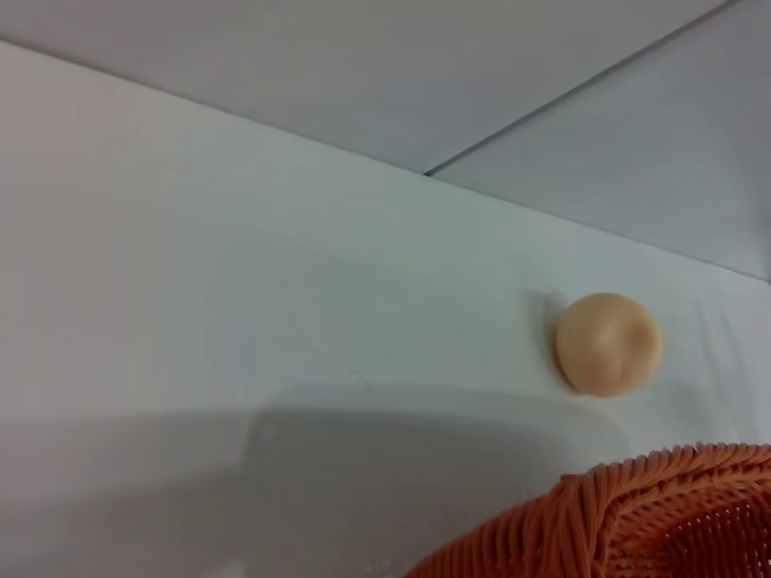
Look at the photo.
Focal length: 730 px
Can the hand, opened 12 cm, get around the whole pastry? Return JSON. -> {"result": true}
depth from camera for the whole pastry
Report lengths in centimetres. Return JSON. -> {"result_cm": 40.9}
